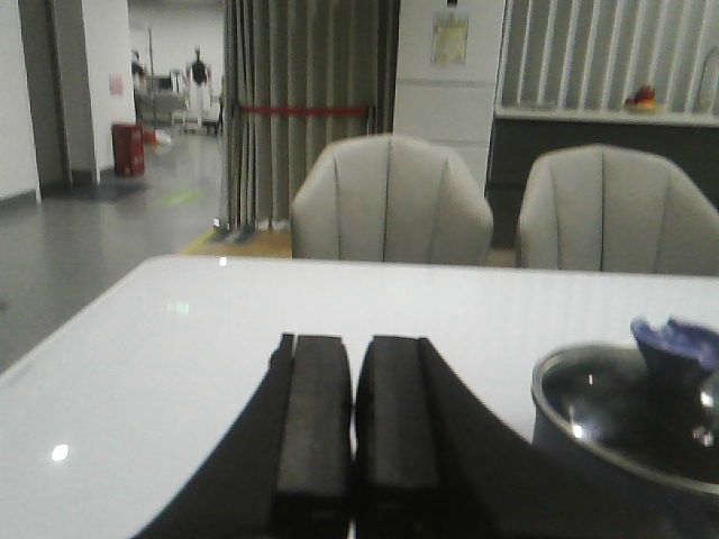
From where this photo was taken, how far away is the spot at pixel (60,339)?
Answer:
61.4 cm
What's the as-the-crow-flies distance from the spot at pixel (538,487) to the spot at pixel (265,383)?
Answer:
4.4 cm
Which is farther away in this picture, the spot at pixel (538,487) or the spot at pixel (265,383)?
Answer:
the spot at pixel (265,383)
